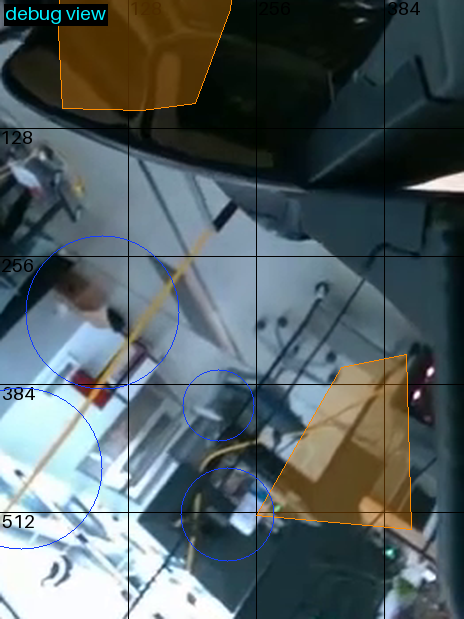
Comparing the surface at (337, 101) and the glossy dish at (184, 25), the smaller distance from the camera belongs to the surface at (337, 101).
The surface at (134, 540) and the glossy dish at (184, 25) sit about 435 centimeters from each other.
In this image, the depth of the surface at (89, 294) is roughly 511 centimeters.
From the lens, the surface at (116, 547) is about 411 centimeters away.
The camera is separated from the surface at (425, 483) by 251 centimeters.
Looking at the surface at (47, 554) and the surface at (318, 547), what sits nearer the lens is the surface at (318, 547).
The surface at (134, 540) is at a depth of 410 centimeters.
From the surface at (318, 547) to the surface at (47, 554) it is 230 centimeters.
